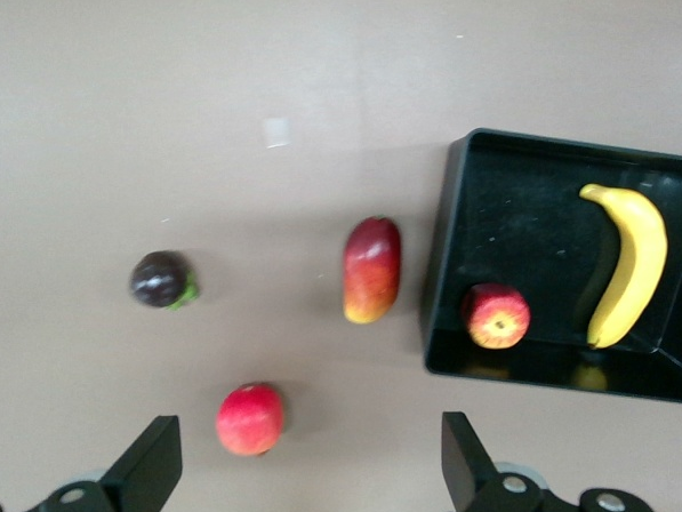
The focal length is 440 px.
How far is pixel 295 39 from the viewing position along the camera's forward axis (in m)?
0.458

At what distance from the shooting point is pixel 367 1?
449 mm

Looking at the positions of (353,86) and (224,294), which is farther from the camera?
(224,294)

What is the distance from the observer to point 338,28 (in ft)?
1.495

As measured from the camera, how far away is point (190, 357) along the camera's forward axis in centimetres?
55.1

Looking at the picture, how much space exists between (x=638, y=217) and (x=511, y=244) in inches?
5.06

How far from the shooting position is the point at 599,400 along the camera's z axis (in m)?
0.568

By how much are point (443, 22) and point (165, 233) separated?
38.1cm

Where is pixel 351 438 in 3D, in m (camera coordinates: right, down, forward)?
(0.013, 0.239, 0.579)

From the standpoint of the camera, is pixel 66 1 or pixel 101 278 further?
pixel 101 278

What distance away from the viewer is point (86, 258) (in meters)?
0.520

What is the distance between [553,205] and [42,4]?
0.585 meters

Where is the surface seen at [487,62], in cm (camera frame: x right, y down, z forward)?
(15.4, -20.4, 46.3)

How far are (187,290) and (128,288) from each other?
88mm

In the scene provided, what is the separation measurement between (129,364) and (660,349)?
0.659 meters

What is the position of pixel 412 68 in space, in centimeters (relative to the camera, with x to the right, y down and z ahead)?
(7.6, -19.8, 46.5)

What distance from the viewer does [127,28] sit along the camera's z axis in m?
0.457

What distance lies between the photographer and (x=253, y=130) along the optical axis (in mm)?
481

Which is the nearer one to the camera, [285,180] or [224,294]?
[285,180]

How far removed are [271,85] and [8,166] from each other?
311mm

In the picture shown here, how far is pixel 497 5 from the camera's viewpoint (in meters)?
0.449
